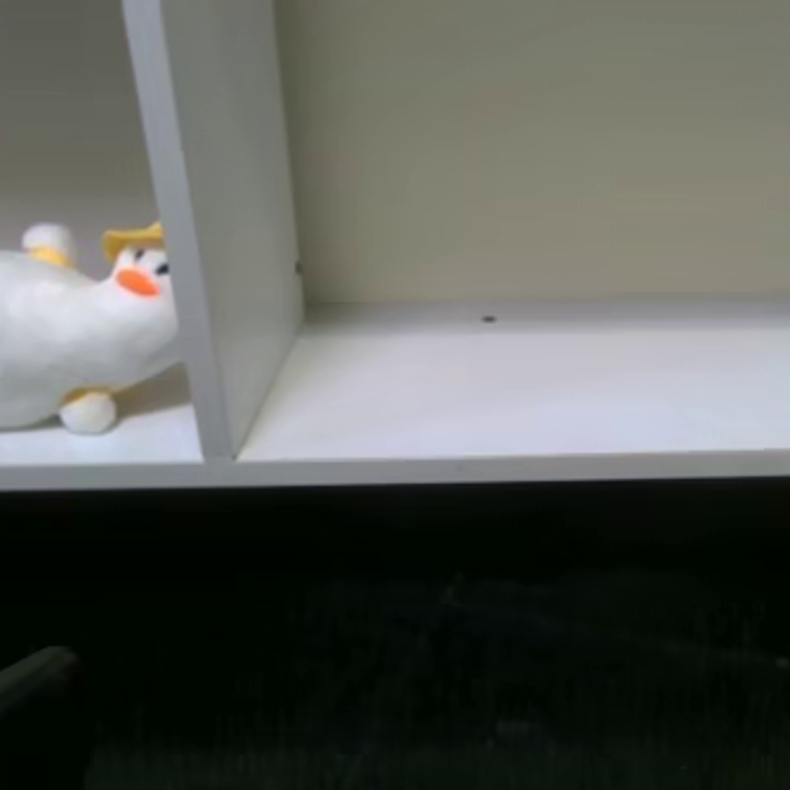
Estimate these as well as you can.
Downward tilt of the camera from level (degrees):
27°
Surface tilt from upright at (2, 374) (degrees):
4°
